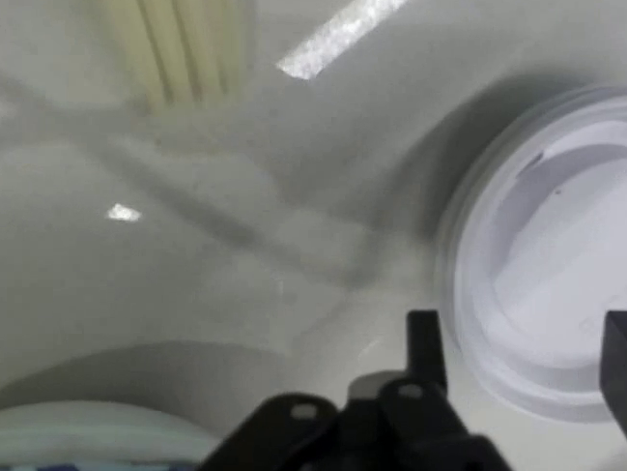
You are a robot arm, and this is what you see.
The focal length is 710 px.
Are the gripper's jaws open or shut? The gripper's jaws are open, with a wide gap between them.
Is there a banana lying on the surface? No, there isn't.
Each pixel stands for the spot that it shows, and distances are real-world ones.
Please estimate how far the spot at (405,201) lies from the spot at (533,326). 6.2 cm
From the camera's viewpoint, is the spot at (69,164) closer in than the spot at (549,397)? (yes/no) yes
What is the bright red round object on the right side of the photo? The round object on the right is white, not red, and looks like a shallow dish or lid.
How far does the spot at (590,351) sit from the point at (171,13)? 16.2 cm
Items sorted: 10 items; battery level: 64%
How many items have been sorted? 10 items
